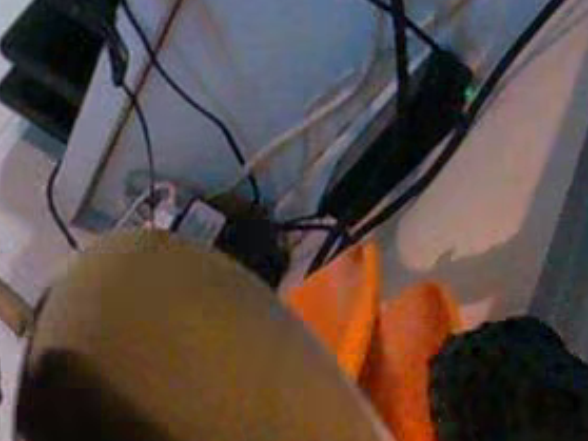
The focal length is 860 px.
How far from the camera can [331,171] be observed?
65.9cm

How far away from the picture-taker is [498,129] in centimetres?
47.2

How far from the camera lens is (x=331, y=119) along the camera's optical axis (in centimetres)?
65.0

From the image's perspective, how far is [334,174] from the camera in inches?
25.34

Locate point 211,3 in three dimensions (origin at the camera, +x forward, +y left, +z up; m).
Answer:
(0.597, 0.058, 0.151)

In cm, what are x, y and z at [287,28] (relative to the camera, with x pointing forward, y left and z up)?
(59.0, 0.6, 13.0)

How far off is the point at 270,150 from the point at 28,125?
394 millimetres

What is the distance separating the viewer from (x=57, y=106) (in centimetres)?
86.1

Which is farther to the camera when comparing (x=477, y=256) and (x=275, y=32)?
(x=275, y=32)

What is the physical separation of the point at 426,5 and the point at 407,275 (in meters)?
0.18

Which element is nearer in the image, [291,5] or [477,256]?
[477,256]

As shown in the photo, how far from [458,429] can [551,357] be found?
0.01 m

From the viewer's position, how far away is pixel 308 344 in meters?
0.12

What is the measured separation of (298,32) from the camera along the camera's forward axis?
590 millimetres

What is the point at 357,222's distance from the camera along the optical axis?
0.60 m

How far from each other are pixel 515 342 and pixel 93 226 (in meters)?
0.86

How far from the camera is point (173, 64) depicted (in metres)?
0.67

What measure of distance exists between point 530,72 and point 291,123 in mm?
234

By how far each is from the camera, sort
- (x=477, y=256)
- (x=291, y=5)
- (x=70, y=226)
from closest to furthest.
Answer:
(x=477, y=256)
(x=291, y=5)
(x=70, y=226)

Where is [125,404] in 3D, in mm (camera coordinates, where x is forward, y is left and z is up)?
(100, 21, -22)

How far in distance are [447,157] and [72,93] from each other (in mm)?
436

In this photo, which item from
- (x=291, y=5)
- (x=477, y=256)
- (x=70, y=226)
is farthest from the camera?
(x=70, y=226)
